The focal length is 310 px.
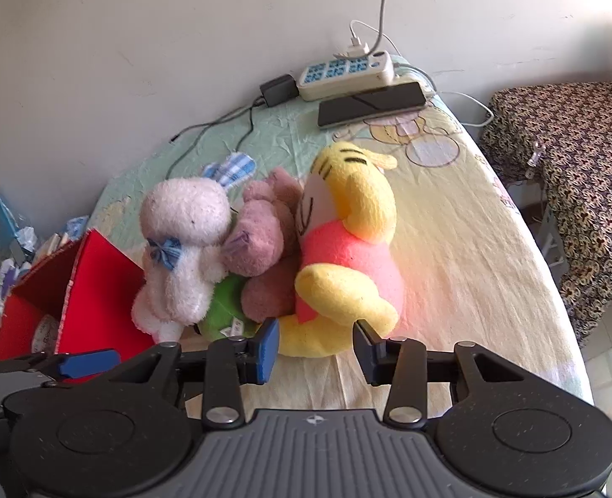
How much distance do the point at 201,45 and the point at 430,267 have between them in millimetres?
567

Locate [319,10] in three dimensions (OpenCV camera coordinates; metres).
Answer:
(0.022, -0.446, 0.464)

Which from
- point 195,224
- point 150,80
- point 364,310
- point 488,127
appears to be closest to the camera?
point 364,310

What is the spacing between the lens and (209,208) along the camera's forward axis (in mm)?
223

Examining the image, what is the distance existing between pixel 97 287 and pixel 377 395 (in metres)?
0.278

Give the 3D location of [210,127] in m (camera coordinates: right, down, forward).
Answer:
(-0.204, -0.258, 0.610)

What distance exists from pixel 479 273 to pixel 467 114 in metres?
0.593

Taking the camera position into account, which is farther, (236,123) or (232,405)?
(236,123)

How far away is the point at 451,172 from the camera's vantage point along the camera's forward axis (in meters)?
0.312

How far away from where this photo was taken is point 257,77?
56.4 centimetres

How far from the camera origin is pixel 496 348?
199 mm

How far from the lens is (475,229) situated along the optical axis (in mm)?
263

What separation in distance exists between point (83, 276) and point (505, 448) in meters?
0.329

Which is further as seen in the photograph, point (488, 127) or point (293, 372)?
point (488, 127)

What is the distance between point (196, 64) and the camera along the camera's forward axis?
523mm

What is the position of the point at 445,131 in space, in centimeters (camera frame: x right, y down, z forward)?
(17.6, -14.9, 35.2)

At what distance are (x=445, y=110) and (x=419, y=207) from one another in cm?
19.1

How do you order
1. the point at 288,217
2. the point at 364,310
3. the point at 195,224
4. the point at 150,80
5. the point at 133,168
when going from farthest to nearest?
the point at 133,168, the point at 150,80, the point at 288,217, the point at 195,224, the point at 364,310

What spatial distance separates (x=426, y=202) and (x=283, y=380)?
0.219 meters

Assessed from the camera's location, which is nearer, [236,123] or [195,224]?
[195,224]

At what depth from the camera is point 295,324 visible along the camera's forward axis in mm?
208

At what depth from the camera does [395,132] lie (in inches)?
15.18

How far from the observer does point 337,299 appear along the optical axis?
0.159m
